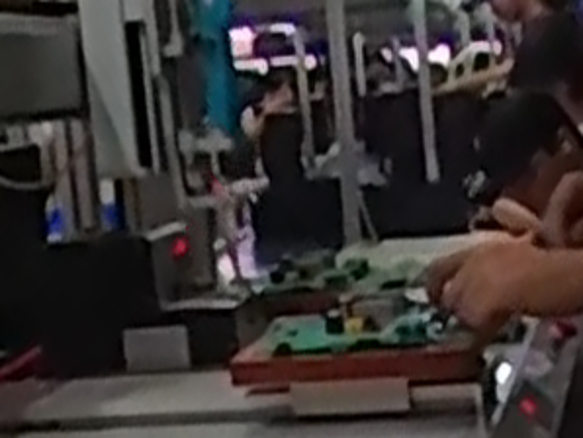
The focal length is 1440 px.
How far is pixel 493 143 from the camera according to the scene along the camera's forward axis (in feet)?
7.843

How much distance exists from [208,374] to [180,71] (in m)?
0.279

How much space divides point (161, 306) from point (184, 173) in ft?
0.417

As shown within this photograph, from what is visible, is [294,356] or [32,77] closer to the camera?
[294,356]

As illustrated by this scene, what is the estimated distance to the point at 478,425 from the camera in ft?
3.753

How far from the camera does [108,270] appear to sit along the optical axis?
1.383 m

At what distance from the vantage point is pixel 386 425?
1.166 meters

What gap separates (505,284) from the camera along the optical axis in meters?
1.131

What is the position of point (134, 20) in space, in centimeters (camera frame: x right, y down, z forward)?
(-14.1, -17.8, 131.2)

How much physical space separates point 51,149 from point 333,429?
0.416m

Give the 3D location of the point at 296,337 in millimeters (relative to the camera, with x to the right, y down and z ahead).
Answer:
(4, 99, 1195)

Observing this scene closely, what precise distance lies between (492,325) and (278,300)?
0.356 meters

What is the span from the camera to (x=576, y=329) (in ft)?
4.787

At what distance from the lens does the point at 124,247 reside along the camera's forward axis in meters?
1.352

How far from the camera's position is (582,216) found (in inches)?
52.09

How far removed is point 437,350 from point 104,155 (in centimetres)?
39.9

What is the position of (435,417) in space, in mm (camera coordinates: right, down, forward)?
(117, 162, 1160)

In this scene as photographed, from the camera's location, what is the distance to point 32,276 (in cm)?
149.9

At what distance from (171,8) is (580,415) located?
0.647m
